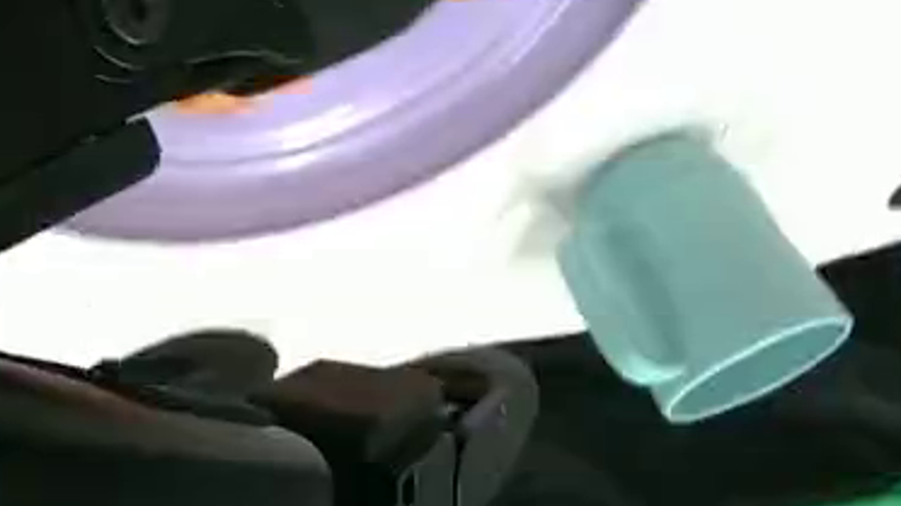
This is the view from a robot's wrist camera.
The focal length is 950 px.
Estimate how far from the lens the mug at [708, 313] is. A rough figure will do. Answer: Maybe 35 centimetres.
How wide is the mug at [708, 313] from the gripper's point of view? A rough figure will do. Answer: Looks like 12 centimetres.
